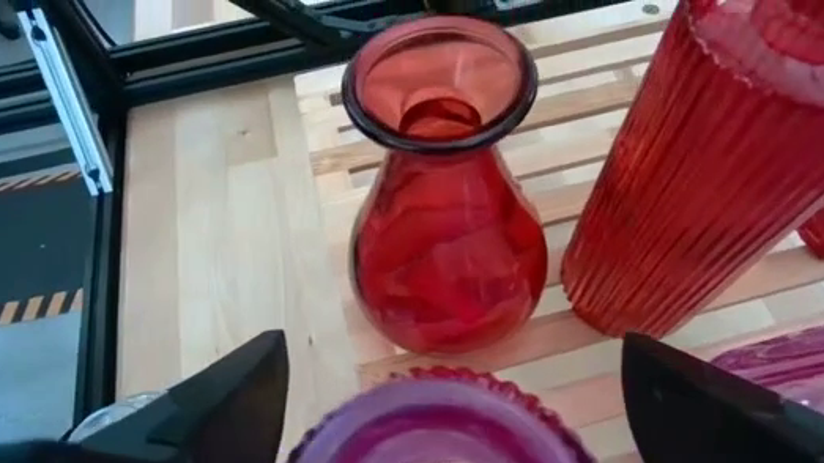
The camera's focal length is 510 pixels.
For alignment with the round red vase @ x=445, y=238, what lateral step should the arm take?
0.001 metres left

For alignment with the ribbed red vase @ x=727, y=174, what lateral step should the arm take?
0.066 metres right

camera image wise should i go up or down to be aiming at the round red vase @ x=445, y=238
Up

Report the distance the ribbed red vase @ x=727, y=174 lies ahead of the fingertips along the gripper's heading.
~0.027 metres

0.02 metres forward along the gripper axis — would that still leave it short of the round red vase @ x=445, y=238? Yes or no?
Yes

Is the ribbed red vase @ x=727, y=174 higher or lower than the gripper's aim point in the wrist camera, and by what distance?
0.037 metres up

